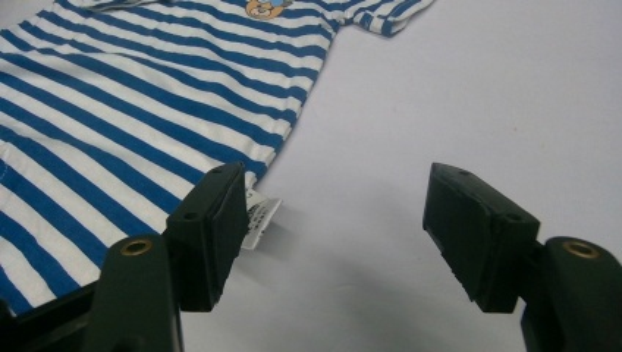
<question>What depth would a depth sensor at the camera report for the spot at pixel 81,302? Measure in inches. Leave out the unit.</question>
<answer>2.5</answer>
<question>What's the depth of the spot at pixel 197,123 in this frame? Measure in inches. Leave out the unit.</question>
<answer>7.1</answer>
<question>Checking: how far is the spot at pixel 157,185 from my camera right now? Measure in inches. Leave out the unit.</question>
<answer>6.3</answer>
<question>Roughly how far is the spot at pixel 197,123 from the spot at pixel 31,273 in the actual scene? Measure in inches. Leave out the unit.</question>
<answer>4.1</answer>
<question>Looking at this photo, is the spot at pixel 530,308 or the spot at pixel 440,157 farther from where the picture was taken?</question>
<answer>spot at pixel 440,157</answer>
<question>In this image, which is closer: the spot at pixel 156,134 or the spot at pixel 31,273?</question>
<answer>spot at pixel 31,273</answer>
<question>Compute the norm of the vector from the spot at pixel 156,134 to the spot at pixel 157,185. Measure in inches. Leave out the unit.</question>
<answer>1.5</answer>
